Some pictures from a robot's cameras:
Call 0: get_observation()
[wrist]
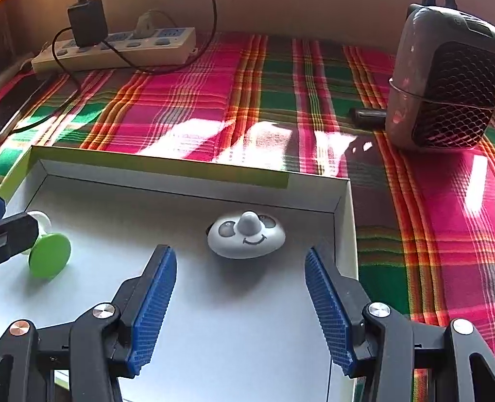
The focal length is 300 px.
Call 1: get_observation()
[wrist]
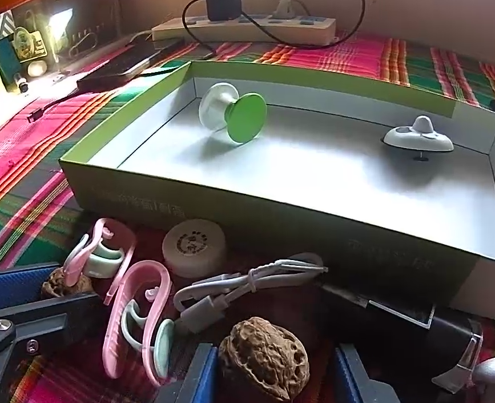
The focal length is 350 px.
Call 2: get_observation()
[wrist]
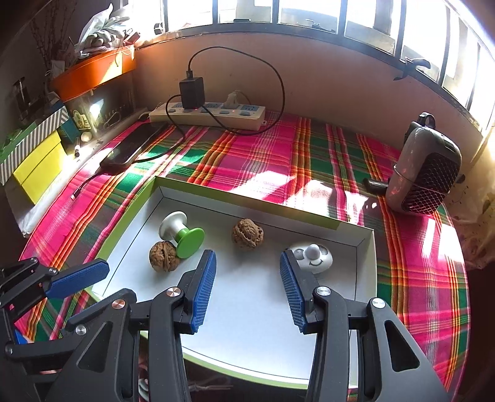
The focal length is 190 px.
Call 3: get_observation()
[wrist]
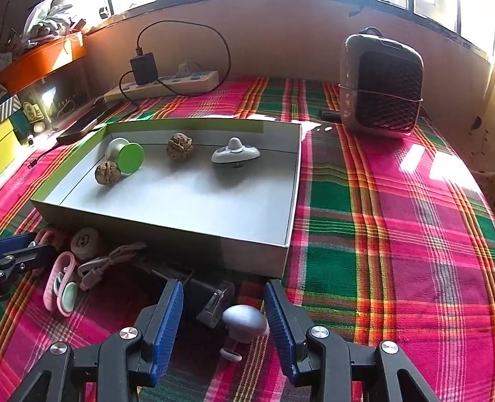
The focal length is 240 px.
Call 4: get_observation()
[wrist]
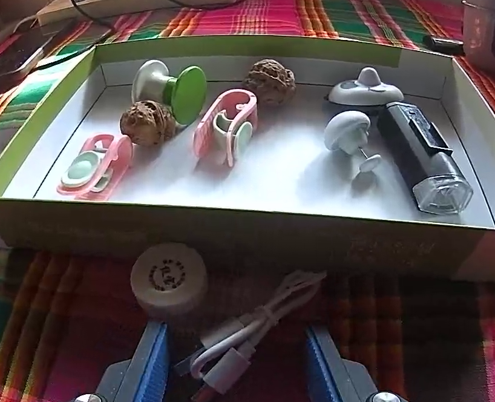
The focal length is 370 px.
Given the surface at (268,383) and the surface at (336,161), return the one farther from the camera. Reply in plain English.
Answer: The surface at (336,161) is deeper.
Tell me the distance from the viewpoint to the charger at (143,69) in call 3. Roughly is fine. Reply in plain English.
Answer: Roughly 422 millimeters.
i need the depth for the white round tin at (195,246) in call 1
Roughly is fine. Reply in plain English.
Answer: 141 millimeters, roughly.
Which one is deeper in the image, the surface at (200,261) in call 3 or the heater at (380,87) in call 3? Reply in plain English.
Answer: It would be the heater at (380,87) in call 3.
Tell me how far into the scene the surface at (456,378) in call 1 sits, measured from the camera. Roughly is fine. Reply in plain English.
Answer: That's 92 millimeters.
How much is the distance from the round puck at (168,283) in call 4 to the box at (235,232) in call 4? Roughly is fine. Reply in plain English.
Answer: It comes to 28 millimeters.
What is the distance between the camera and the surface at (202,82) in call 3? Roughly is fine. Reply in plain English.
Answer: The camera is 406 millimeters from the surface at (202,82) in call 3.
